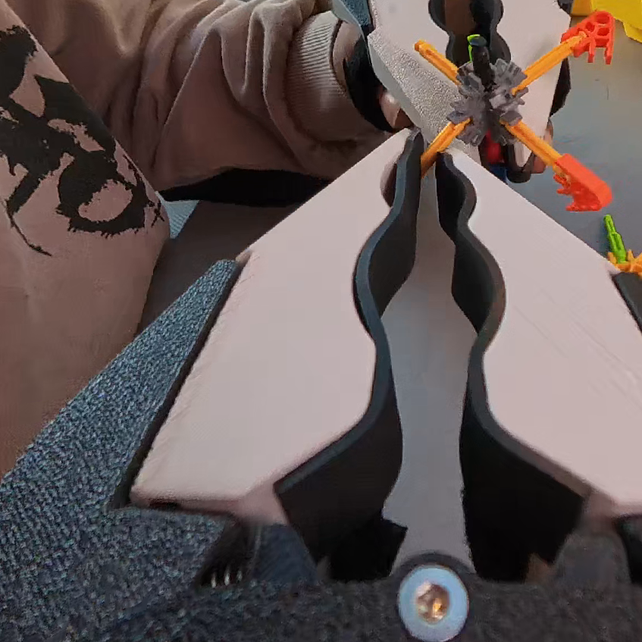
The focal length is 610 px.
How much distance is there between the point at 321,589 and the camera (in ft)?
0.194

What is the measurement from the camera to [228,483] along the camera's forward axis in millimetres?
73

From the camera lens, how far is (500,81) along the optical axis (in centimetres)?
13.3

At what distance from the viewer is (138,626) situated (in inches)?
2.33

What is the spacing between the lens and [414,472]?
229 mm

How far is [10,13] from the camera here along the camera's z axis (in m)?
0.336

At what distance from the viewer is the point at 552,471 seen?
67mm

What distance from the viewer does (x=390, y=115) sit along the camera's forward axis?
24.3cm

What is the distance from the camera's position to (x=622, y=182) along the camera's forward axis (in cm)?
27.8
